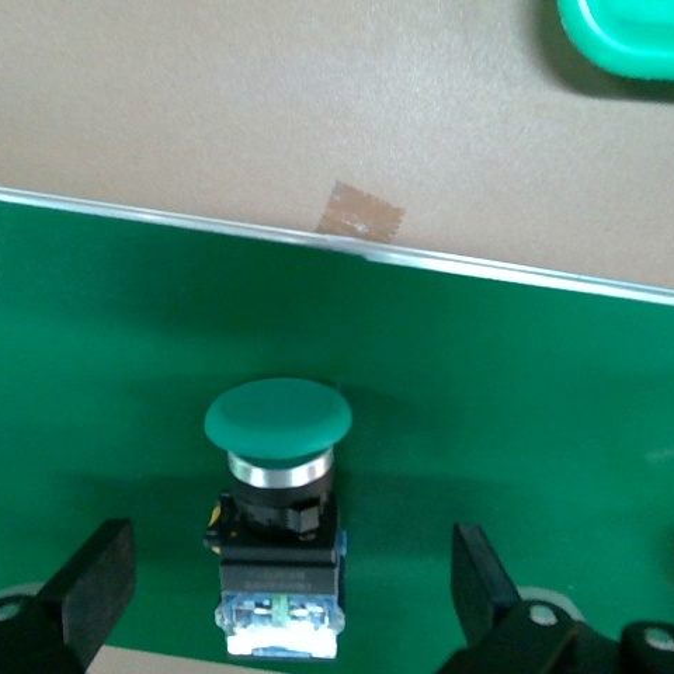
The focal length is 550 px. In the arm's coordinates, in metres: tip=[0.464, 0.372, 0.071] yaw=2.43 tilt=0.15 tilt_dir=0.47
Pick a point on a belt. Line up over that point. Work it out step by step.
Belt: at (23, 421)
Where the gripper would land: (297, 537)
Gap right in the image ≈ -0.085 m
Gap up in the image ≈ 0.034 m
Image right, in the arm's axes = (cos(yaw), sin(yaw)) = (cos(2.43), sin(2.43)) = (-0.757, 0.653)
Image up, in the arm's axes = (-sin(yaw), cos(yaw)) = (-0.653, -0.757)
Move = gap right * image right + gap up * image up = -0.085 * (-0.757, 0.653) + 0.034 * (-0.653, -0.757) = (0.042, -0.081) m
Goal = tip + move = (0.464, 0.372) + (0.042, -0.081) = (0.506, 0.291) m
Length of the move = sqrt(0.042^2 + (-0.081)^2) = 0.091 m
Already lined up (within 0.02 m)? 0.091 >= 0.02, so no
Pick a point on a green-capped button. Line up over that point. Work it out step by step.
Green-capped button: at (280, 492)
Where the gripper would land: (297, 537)
Gap right in the image ≈ -0.002 m
Gap up in the image ≈ 0.025 m
Image right, in the arm's axes = (cos(yaw), sin(yaw)) = (cos(2.43), sin(2.43)) = (-0.757, 0.653)
Image up, in the arm's axes = (-sin(yaw), cos(yaw)) = (-0.653, -0.757)
Move = gap right * image right + gap up * image up = -0.002 * (-0.757, 0.653) + 0.025 * (-0.653, -0.757) = (-0.015, -0.020) m
Goal = tip + move = (0.464, 0.372) + (-0.015, -0.020) = (0.449, 0.352) m
Length of the move = sqrt((-0.015)^2 + (-0.020)^2) = 0.025 m
Already lined up (within 0.02 m)? 0.025 >= 0.02, so no
